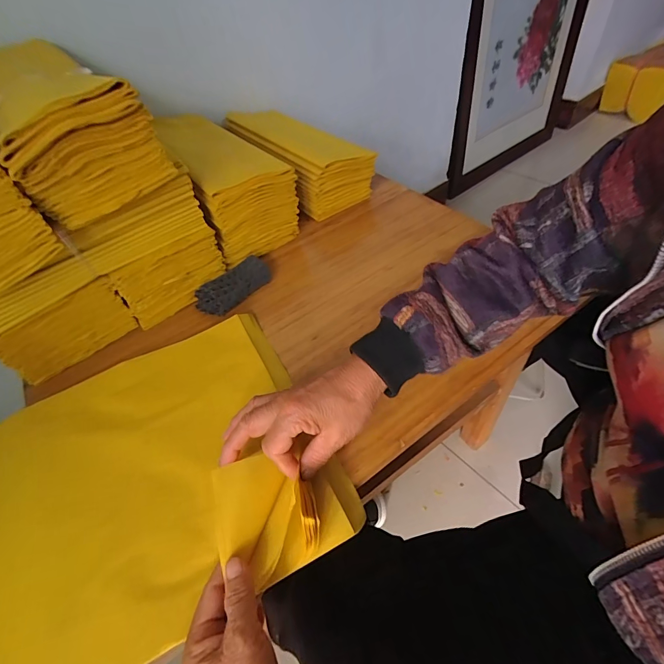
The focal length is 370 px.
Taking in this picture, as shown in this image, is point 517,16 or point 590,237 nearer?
point 590,237

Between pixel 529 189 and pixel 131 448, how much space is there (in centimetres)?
196.7

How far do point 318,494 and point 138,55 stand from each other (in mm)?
529

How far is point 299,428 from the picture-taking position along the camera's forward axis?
303 millimetres

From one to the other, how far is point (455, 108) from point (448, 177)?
0.222m

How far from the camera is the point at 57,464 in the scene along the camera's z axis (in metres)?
0.373

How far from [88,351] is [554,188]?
548 millimetres

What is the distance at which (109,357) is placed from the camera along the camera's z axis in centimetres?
47.9

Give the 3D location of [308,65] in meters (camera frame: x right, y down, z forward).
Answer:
(-0.043, -0.480, 0.661)

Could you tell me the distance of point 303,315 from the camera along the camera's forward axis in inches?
19.49

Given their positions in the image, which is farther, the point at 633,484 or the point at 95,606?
the point at 95,606

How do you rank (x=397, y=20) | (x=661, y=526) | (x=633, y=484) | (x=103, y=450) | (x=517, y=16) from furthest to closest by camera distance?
(x=517, y=16)
(x=397, y=20)
(x=103, y=450)
(x=633, y=484)
(x=661, y=526)

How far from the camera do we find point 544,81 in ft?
5.018

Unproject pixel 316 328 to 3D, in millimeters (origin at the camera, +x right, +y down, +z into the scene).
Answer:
(-20, -4, 476)

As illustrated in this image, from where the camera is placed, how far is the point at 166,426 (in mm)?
391

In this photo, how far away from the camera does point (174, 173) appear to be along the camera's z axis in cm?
42.8

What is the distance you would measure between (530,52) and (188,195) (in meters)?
1.568

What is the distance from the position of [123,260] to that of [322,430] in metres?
0.338

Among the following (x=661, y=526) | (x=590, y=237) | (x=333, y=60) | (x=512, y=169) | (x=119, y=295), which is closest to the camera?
(x=661, y=526)

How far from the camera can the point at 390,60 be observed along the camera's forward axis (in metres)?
0.904

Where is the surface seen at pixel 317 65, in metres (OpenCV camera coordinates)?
(-0.027, -0.500, 0.686)

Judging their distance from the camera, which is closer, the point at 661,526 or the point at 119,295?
the point at 661,526

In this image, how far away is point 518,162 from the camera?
166.1cm
